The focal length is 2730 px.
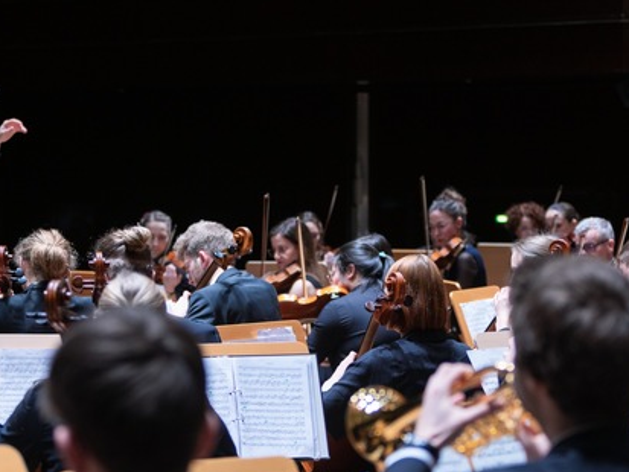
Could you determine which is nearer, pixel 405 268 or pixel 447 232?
pixel 405 268

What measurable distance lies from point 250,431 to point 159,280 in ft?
18.7

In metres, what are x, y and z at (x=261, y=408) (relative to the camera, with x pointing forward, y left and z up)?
(8.60, 0.17, -0.54)

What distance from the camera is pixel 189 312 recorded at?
11.7 metres

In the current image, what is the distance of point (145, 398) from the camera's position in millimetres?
3540

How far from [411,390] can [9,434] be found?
6.15 feet

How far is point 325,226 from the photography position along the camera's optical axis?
2052cm

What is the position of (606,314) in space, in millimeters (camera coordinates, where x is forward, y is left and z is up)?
(3935, -420, -113)

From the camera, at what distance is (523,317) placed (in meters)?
4.00

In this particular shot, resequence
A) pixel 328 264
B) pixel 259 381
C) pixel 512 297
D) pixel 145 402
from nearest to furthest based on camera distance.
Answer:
pixel 145 402
pixel 512 297
pixel 259 381
pixel 328 264

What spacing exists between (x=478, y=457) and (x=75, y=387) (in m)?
2.80

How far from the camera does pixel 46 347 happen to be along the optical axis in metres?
8.81

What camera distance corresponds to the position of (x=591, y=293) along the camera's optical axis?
397cm

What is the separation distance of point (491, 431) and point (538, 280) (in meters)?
0.39

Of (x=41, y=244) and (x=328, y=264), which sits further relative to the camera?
(x=328, y=264)

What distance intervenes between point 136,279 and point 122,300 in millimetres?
172

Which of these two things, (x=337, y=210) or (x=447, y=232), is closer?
(x=447, y=232)

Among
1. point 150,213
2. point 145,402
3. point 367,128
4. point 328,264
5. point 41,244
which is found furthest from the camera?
point 367,128

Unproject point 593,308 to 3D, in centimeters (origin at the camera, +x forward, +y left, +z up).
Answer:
(394, -40, -10)

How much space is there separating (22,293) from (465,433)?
7.14 meters

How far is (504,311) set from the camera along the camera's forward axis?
10.0 metres

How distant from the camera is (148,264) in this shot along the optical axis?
12.0 m

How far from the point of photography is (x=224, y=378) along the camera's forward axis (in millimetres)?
8556
